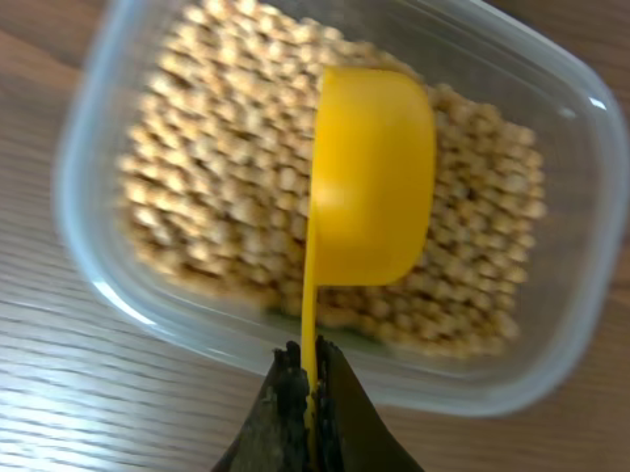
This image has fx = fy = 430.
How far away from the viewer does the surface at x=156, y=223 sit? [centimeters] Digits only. 11.8
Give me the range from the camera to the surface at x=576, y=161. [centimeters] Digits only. 14.4
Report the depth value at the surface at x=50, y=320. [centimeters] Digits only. 16.5
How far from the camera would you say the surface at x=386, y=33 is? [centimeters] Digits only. 13.6
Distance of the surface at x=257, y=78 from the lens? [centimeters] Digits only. 12.9
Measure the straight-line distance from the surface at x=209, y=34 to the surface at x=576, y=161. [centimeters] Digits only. 12.5
